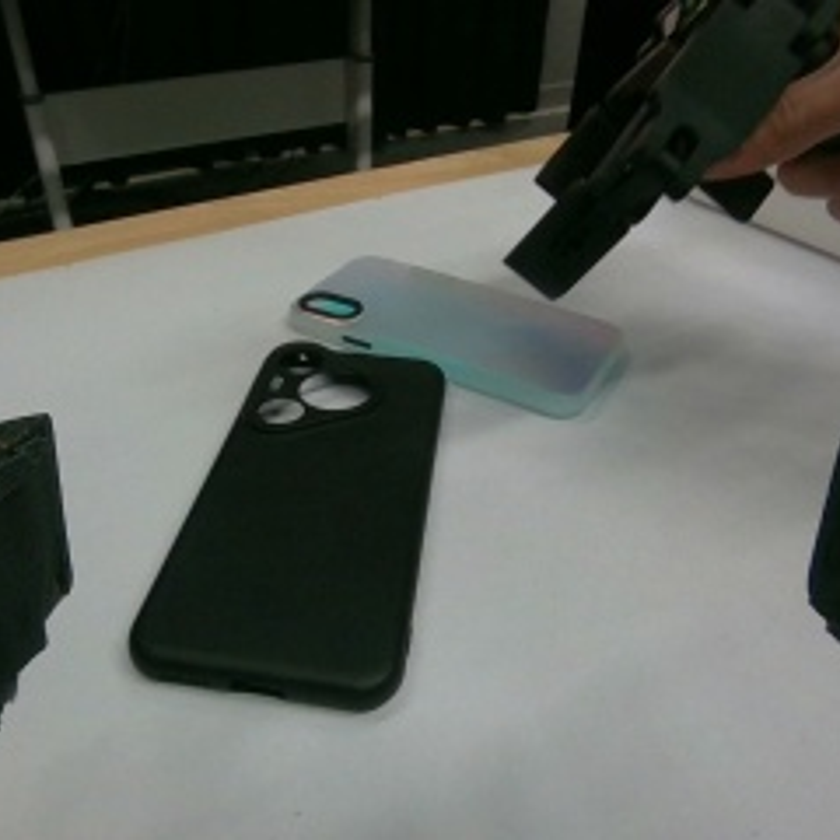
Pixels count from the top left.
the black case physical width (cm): 7.5
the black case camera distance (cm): 24.3
